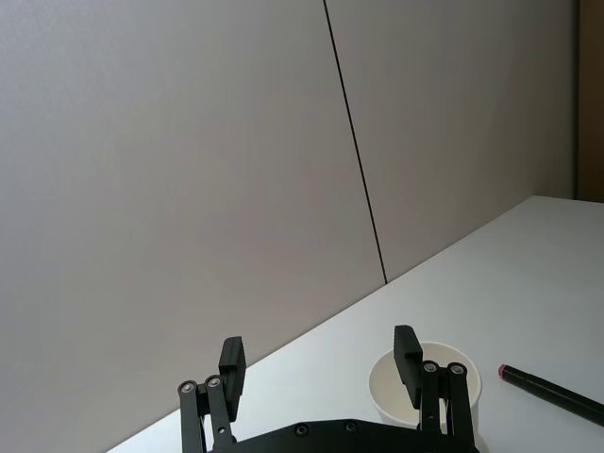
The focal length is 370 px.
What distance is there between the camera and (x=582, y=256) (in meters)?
0.574

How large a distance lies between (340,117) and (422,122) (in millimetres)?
162

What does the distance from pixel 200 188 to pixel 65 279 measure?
0.589 feet

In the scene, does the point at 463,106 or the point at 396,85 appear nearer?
the point at 396,85

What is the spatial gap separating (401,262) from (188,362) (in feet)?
1.246

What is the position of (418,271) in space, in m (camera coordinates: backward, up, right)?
(-0.651, -0.087, 0.202)

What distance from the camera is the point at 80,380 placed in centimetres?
43.1

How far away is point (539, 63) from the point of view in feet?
2.345

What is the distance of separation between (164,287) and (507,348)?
42.6cm

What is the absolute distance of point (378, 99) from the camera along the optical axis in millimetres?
565

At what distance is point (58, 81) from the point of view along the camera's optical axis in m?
0.373

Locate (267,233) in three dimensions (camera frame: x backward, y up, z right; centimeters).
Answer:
(-51.7, -1.7, -5.0)

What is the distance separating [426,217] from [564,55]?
45.8 centimetres

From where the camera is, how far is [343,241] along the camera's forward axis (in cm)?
58.3

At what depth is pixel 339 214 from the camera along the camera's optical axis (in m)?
0.569

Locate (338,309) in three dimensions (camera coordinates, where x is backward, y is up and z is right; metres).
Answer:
(-0.600, -0.141, 0.056)

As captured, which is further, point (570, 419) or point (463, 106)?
point (463, 106)

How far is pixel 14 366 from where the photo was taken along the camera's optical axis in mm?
396

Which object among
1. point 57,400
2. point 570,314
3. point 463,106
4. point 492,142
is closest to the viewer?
point 57,400

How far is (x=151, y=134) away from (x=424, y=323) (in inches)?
17.07

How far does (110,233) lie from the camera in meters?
0.421

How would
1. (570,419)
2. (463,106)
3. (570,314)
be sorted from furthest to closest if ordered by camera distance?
1. (463,106)
2. (570,314)
3. (570,419)

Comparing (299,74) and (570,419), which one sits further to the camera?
(299,74)
